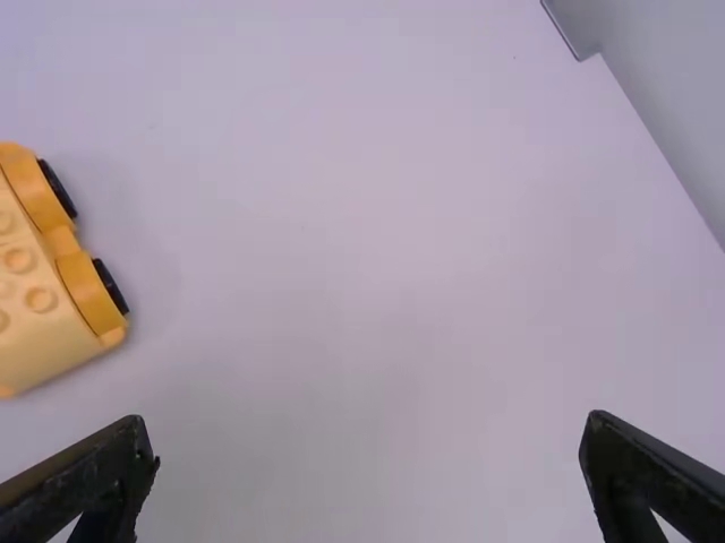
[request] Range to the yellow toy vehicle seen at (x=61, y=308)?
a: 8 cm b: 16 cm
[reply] b: 16 cm
